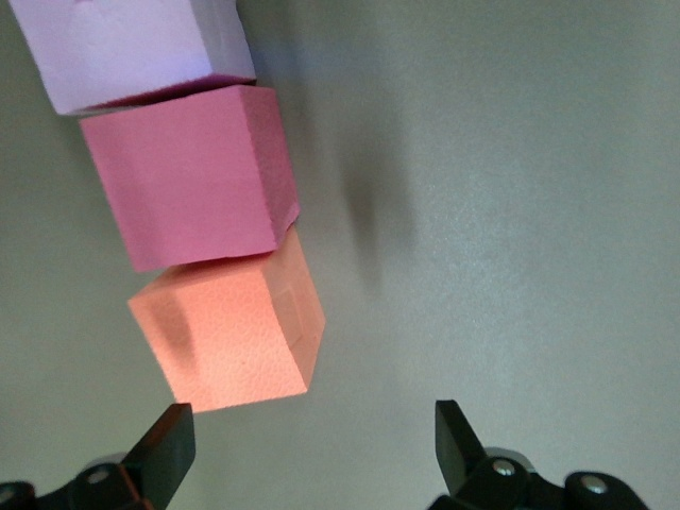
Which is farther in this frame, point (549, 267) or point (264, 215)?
point (549, 267)

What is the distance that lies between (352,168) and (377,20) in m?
0.065

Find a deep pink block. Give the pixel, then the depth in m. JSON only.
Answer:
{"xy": [186, 175], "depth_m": 0.145}

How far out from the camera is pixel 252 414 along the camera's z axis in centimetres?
25.5

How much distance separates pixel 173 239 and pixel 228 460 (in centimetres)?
18.2

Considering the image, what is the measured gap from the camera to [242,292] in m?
0.155

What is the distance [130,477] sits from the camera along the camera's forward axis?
0.359ft

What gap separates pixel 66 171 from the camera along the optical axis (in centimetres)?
20.9

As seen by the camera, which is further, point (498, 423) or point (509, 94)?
point (498, 423)

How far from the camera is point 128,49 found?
0.132 meters

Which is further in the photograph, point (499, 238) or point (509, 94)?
point (499, 238)

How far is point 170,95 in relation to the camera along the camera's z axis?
14.5cm

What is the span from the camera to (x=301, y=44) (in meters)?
0.183

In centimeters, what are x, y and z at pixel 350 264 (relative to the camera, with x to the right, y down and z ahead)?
(0.4, 0.4, 21.7)

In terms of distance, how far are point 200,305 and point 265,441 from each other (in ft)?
0.473

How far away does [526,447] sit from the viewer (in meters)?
0.252

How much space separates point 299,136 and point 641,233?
0.175 meters

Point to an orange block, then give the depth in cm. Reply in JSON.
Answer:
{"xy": [233, 336], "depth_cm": 16.2}

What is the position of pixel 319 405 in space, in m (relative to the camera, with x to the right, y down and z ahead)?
(-0.014, 0.090, 0.250)
